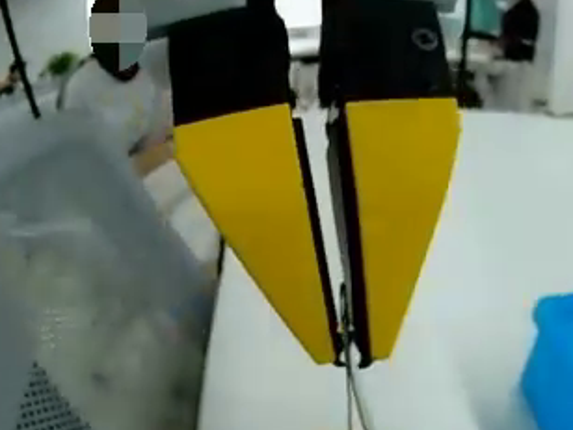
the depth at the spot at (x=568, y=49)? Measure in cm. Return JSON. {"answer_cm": 301.4}
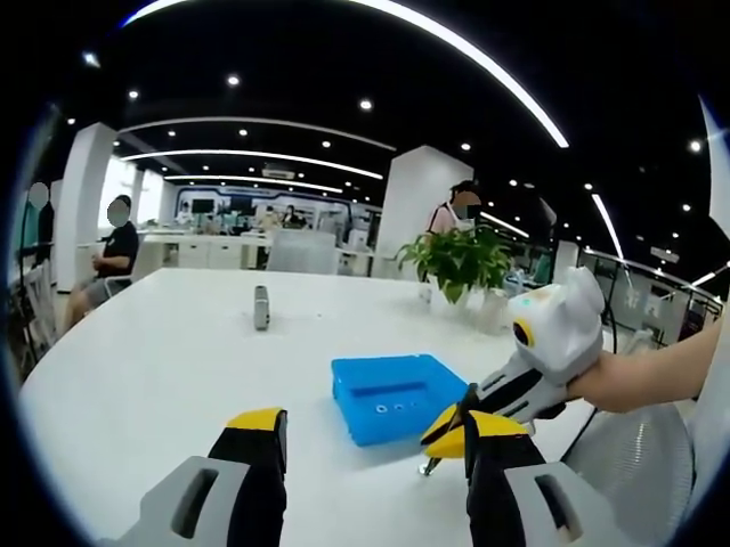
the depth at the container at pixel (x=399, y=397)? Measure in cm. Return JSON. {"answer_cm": 34.1}
